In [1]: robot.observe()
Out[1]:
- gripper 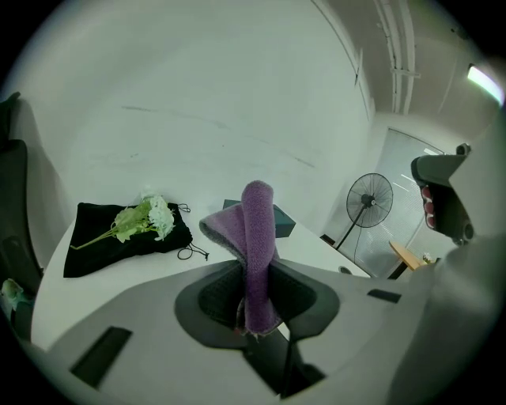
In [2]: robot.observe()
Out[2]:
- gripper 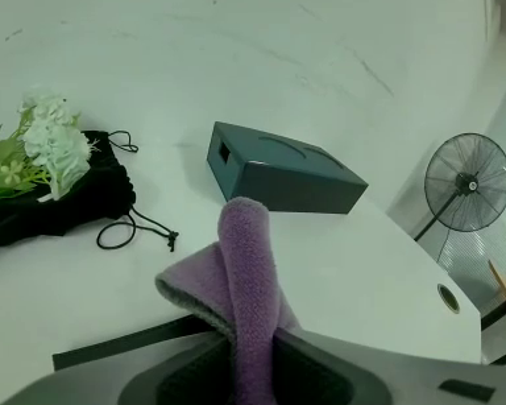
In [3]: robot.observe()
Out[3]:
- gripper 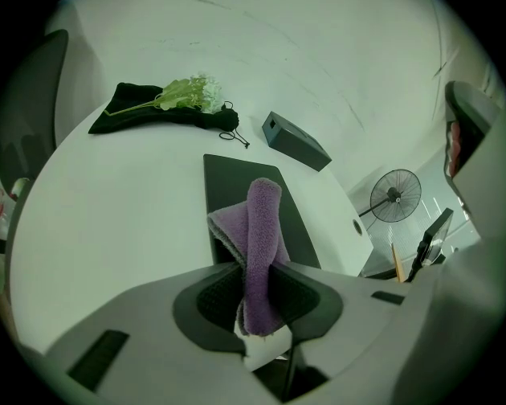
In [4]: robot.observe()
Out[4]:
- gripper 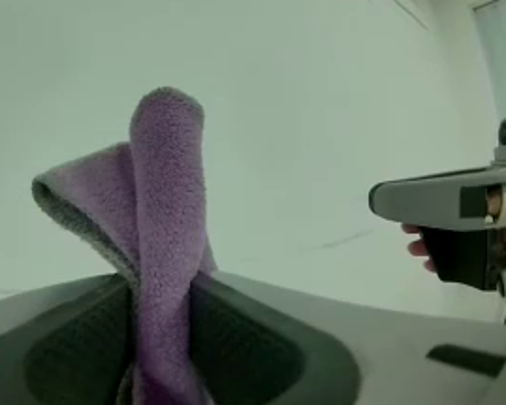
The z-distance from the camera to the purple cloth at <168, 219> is 4 inches.
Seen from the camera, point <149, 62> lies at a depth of 18 inches.
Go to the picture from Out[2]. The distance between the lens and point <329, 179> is 11 inches.
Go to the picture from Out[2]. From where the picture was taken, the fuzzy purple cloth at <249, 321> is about 3 inches away.
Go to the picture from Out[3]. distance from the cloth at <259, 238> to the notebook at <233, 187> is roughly 4 inches
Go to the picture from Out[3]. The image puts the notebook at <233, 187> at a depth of 7 inches.
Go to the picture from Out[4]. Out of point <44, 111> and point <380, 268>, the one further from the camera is point <380, 268>.
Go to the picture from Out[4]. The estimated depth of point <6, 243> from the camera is 13 inches.
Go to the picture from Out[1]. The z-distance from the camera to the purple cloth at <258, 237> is 4 inches.
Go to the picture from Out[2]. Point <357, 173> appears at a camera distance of 33 inches.
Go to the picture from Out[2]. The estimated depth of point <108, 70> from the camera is 9 inches.
